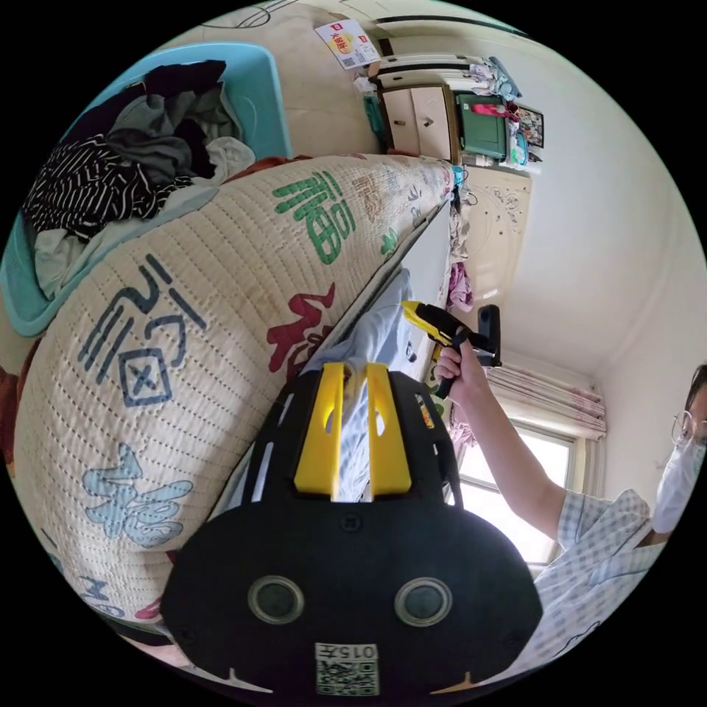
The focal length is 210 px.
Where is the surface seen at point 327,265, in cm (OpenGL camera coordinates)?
(-2.8, 9.4, -19.0)

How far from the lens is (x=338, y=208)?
0.611ft

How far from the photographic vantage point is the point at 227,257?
106 mm

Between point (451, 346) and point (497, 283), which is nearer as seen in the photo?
point (451, 346)

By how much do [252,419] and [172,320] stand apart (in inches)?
3.78

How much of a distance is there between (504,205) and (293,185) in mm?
1856

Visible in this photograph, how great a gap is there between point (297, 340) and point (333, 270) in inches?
3.26

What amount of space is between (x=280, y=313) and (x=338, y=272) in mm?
90

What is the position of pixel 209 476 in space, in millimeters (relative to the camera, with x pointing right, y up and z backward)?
(-107, -85, -114)

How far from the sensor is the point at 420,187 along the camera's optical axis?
40.9cm

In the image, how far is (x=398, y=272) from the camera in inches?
13.01

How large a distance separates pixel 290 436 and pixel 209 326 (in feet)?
0.277

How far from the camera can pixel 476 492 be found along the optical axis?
159.9 cm

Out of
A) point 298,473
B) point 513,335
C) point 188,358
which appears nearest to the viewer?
point 298,473

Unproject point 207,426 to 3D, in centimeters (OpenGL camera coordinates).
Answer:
(-9.7, -4.3, -11.1)

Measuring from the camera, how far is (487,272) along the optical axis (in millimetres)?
1584

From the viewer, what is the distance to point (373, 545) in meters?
0.040

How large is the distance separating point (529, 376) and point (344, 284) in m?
2.497

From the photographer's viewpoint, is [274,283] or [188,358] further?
[274,283]

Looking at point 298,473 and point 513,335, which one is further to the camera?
point 513,335

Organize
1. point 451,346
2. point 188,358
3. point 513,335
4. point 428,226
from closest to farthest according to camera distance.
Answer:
point 188,358
point 451,346
point 428,226
point 513,335

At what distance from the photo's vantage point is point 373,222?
0.256m

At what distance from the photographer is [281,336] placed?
163mm
